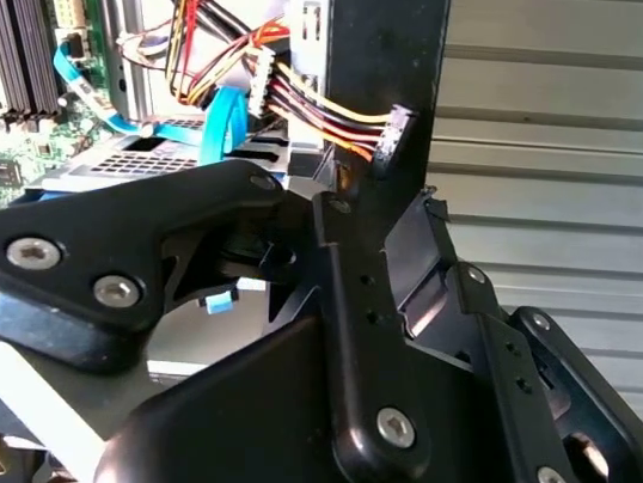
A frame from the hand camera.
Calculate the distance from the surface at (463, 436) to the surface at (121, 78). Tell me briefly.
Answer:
Close to 0.330 meters.
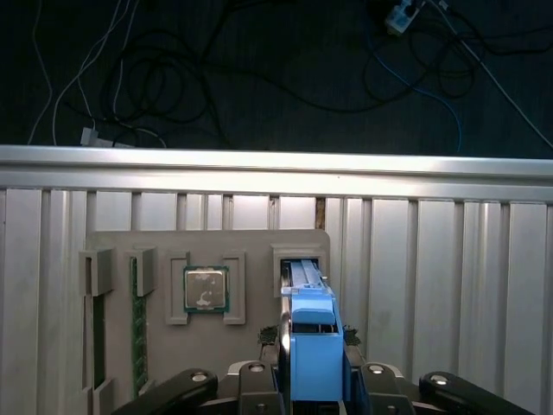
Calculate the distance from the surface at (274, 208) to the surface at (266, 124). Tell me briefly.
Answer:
Close to 0.872 meters.
